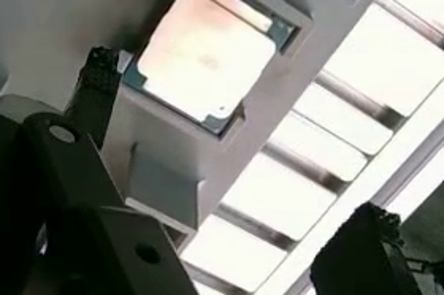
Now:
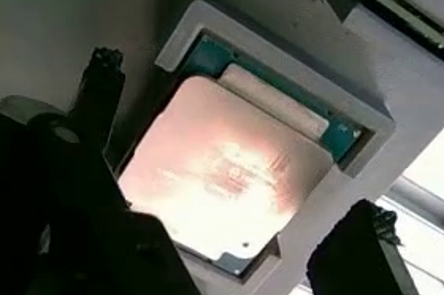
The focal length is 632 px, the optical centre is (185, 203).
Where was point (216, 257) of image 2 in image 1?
[202, 119]
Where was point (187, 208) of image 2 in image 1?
[182, 79]
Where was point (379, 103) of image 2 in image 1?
[306, 10]
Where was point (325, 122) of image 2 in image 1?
[270, 21]
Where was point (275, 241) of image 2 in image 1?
[241, 106]
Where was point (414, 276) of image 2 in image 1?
[342, 147]
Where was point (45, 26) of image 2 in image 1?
out of view
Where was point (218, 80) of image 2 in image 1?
out of view
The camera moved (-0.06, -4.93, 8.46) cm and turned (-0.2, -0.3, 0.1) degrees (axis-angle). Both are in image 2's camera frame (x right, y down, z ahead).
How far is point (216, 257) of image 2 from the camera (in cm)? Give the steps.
In image 1: (202, 119)
Lens distortion: small
Corrected for the turn = (202, 119) rotated by (0.2, 0.3, -0.1) degrees = (205, 117)
Shift in y = 117 − 257 = -140 px
Pixels from centre = 117 − 203 = -86 px
Depth = (focal length × move down − pixels from centre × move ahead) / shift = (632 × (-4.93) − (-86) × 8.46) / (-140) = (-3115.76 − (-727.56)) / (-140) = -2388.2 / (-140) = 17.1 cm
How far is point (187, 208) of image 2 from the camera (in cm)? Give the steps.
In image 1: (182, 79)
Lens distortion: small
Corrected for the turn = (182, 79) rotated by (0.2, 0.3, -0.1) degrees = (185, 77)
Shift in y = 77 − 208 = -131 px
Pixels from centre = 77 − 203 = -126 px
Depth = (focal length × move down − pixels from centre × move ahead) / shift = (632 × (-4.93) − (-126) × 8.46) / (-131) = (-3115.76 − (-1065.96)) / (-131) = -2049.8 / (-131) = 15.6 cm
